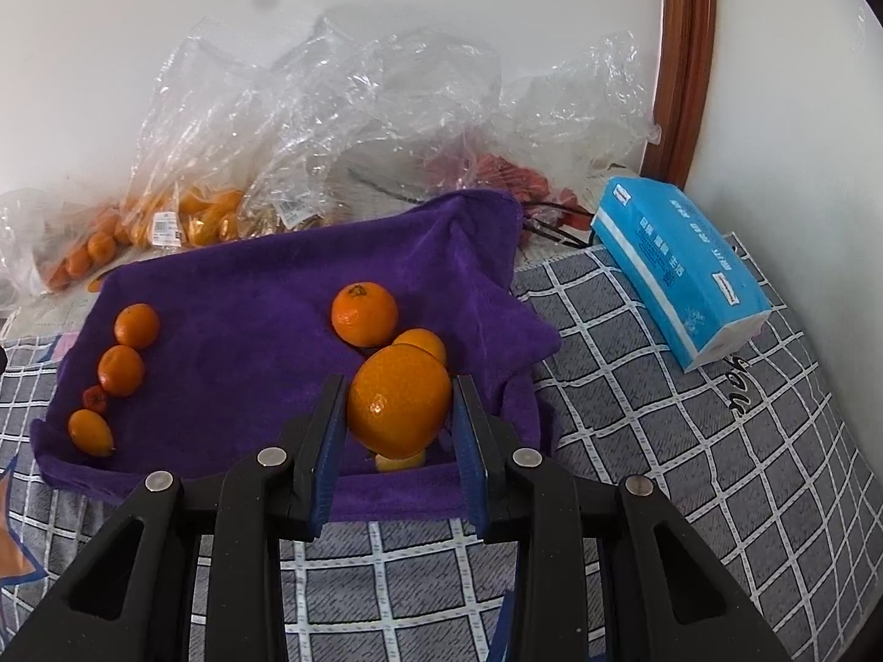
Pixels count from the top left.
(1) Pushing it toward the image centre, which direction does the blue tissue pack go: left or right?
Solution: left
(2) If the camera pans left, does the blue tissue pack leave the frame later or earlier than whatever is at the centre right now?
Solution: earlier
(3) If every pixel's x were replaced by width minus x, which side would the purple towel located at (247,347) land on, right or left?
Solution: right
